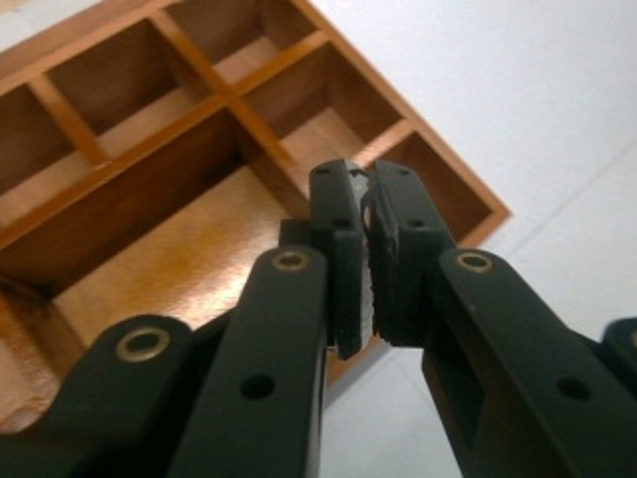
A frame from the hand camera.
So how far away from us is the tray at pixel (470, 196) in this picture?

Approx. 8.0 inches.

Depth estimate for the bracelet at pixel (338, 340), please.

Not in this picture.

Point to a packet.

Not in the image.

